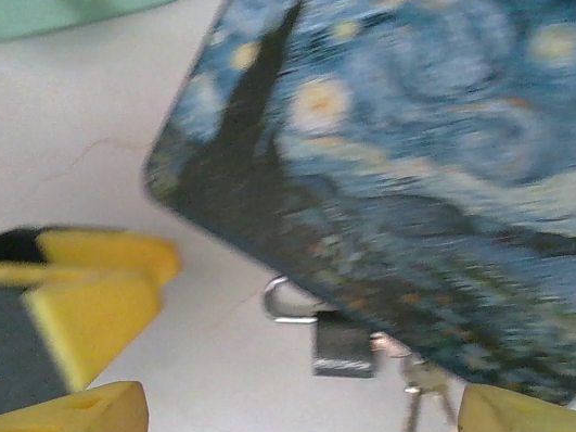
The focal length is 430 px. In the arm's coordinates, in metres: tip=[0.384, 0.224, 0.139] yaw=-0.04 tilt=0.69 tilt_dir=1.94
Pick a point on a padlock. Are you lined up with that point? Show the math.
Padlock: pixel (343, 343)
Where the gripper would land, going straight down: (379, 359)
Error right in the picture ~ -0.016 m
Error up in the picture ~ 0.007 m
Picture right, in the arm's axes = (cos(yaw), sin(yaw)) = (cos(-0.04), sin(-0.04)) = (0.999, -0.040)
Picture up, in the arm's axes = (-sin(yaw), cos(yaw)) = (0.040, 0.999)
Move = error right * picture right + error up * picture up = -0.016 * (0.999, -0.040) + 0.007 * (0.040, 0.999) = (-0.016, 0.008) m
Goal = tip + move = (0.384, 0.224) + (-0.016, 0.008) = (0.368, 0.232) m
Length of the move = sqrt((-0.016)**2 + 0.008**2) = 0.018 m
Lined up (within 0.02 m)? 0.018 < 0.02, so yes
